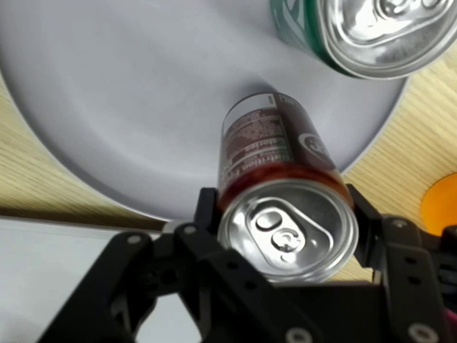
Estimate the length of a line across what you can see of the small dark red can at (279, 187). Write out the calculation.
Actual size ≈ 5.1 cm
Endpoints: (218, 187), (346, 187)
Size in the image = 346 - 218 = 128 px
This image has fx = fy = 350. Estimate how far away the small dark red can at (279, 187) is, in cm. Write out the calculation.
Distance = focal length * actual size / size in the image = 350 * 5.1 / 128 = 13.9 cm
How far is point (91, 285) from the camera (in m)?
0.096
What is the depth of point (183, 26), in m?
0.220
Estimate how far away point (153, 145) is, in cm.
25.9
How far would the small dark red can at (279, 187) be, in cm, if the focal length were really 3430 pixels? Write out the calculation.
Distance = focal length * actual size / size in the image = 3430 * 5.1 / 128 = 136.7 cm
